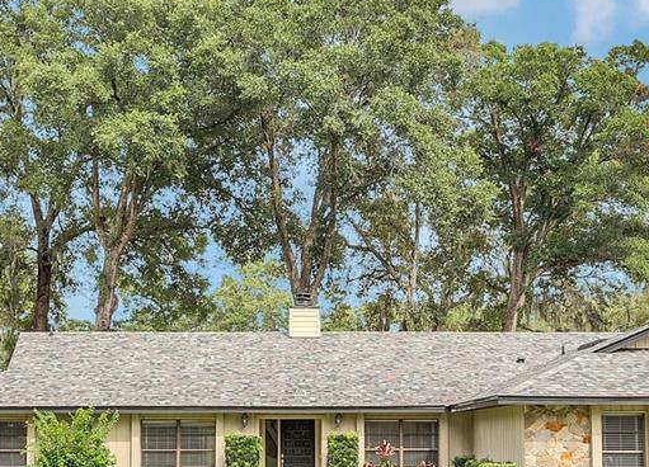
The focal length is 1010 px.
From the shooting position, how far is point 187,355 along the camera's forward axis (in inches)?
935

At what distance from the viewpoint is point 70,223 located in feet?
122

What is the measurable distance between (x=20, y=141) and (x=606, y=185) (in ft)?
66.6

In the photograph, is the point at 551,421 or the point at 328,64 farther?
the point at 328,64

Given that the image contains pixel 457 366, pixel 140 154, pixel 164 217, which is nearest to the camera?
pixel 457 366

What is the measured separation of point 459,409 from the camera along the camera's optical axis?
64.4ft

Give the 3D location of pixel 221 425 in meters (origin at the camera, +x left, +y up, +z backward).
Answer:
(2.12, -3.98, -20.90)

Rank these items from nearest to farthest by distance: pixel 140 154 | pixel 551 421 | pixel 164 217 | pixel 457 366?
1. pixel 551 421
2. pixel 457 366
3. pixel 140 154
4. pixel 164 217

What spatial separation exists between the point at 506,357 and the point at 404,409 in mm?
4394

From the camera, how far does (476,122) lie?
127 feet

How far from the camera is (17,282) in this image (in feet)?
120

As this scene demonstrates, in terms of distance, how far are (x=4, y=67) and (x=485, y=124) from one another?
57.6 feet

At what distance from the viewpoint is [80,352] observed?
2398 cm

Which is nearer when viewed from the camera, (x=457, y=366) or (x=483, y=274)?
(x=457, y=366)

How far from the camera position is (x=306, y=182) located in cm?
3733

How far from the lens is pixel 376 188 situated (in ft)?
119

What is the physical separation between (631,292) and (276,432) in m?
21.2

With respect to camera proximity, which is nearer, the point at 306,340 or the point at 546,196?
the point at 306,340

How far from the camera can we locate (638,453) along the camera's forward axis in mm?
16539

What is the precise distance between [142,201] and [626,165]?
17544 millimetres

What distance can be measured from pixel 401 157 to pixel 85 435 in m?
18.0

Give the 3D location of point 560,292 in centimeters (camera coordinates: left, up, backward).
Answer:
(-917, -229, -3890)

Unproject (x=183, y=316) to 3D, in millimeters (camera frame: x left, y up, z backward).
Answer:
(5167, -3072, -37473)
